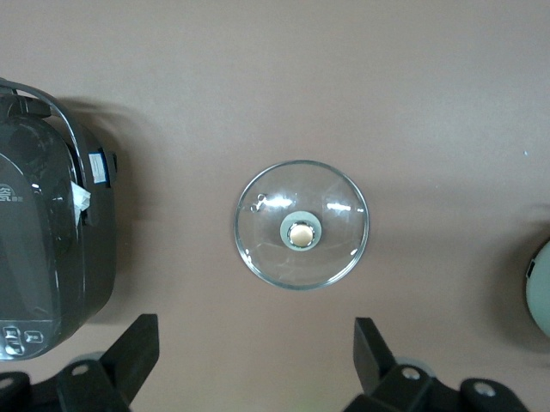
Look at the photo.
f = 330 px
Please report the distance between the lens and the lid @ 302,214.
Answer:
around 0.571 metres
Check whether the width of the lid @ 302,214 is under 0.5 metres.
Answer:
yes
